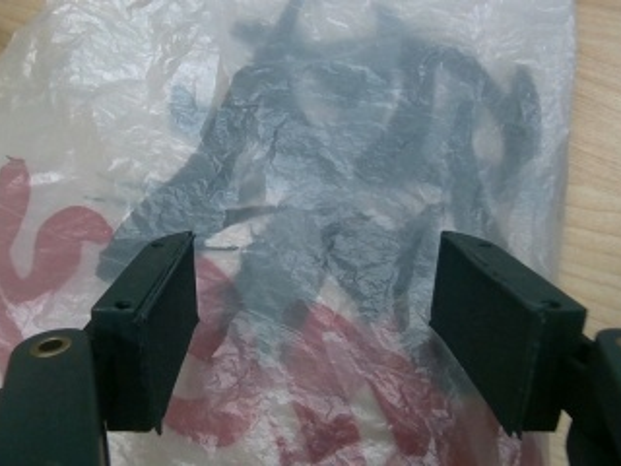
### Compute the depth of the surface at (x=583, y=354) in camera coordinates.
about 6.8 centimetres

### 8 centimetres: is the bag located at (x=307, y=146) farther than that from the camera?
yes

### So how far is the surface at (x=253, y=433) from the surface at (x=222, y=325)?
about 2.8 centimetres

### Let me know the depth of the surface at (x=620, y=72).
about 19.2 centimetres

